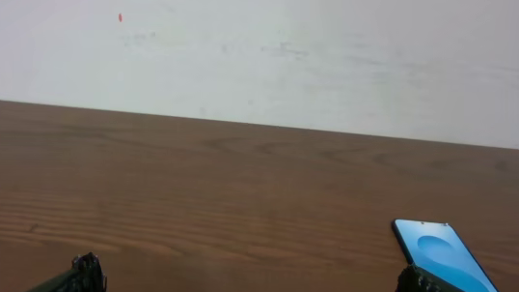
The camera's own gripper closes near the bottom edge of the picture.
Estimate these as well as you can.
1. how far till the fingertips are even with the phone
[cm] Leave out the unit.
20.4
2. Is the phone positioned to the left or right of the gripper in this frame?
right
